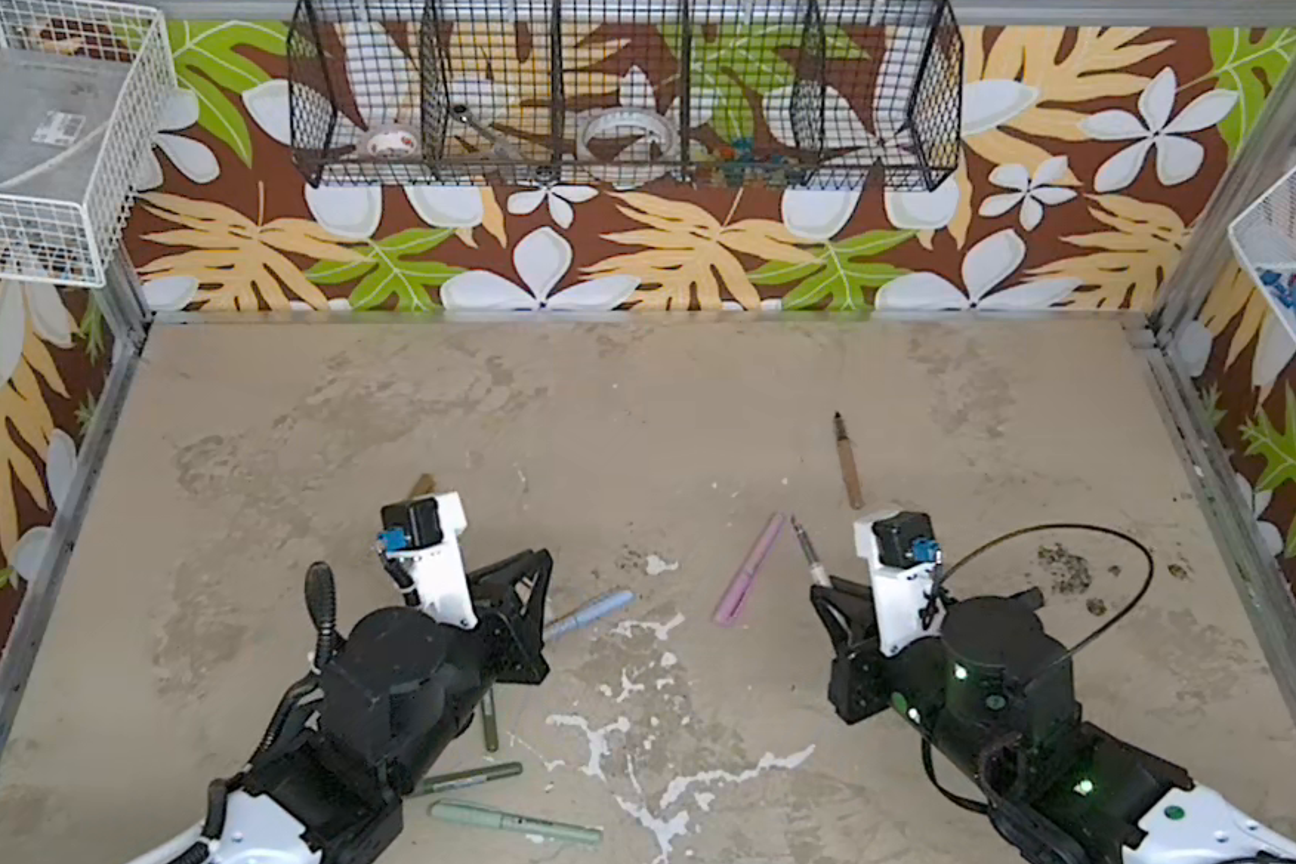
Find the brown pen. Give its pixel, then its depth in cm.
(848, 468), 109.6 cm
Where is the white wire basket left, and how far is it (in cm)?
(17, 135), 87.7 cm
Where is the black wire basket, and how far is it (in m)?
(562, 65), 0.984 m
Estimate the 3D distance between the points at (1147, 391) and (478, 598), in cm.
83.0
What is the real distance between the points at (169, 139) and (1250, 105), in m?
1.060
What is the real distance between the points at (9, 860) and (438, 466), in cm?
49.3
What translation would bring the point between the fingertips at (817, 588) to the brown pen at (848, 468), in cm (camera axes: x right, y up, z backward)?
8.7, 8.1, -27.4
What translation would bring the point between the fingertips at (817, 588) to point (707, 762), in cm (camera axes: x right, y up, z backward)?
-7.4, -15.8, -8.4
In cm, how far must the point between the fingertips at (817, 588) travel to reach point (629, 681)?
21.4
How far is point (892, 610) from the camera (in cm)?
71.5
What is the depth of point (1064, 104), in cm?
105.3
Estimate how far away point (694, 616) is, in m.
0.988
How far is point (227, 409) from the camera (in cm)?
115.8
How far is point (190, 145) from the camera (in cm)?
108.5
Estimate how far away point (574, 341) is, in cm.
121.4
